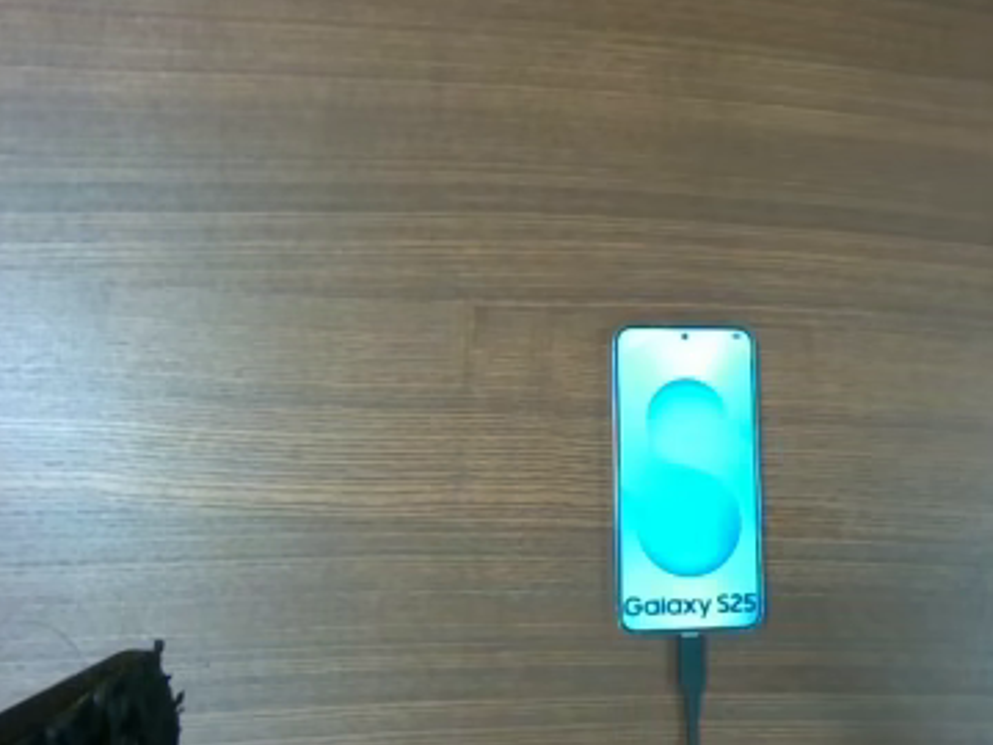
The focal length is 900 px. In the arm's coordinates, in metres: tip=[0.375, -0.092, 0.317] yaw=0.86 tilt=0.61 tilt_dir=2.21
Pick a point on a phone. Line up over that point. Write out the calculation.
Phone: pixel (682, 368)
Spot straight below the gripper: (498, 556)
Offset right in the picture ≈ 0.086 m
Offset up in the picture ≈ 0.091 m
Picture right, in the arm's axes = (cos(yaw), sin(yaw)) = (cos(0.86), sin(0.86)) = (0.652, 0.758)
Picture up, in the arm's axes = (-sin(yaw), cos(yaw)) = (-0.758, 0.652)
Move = offset right × picture right + offset up × picture up = 0.086 × (0.652, 0.758) + 0.091 × (-0.758, 0.652) = (-0.013, 0.125) m
Goal = tip + move = (0.375, -0.092) + (-0.013, 0.125) = (0.362, 0.033) m
Distance to move = √((-0.013)² + 0.125²) = 0.126 m
Lined up already (within 0.02 m)? 0.126 ≥ 0.02, so no
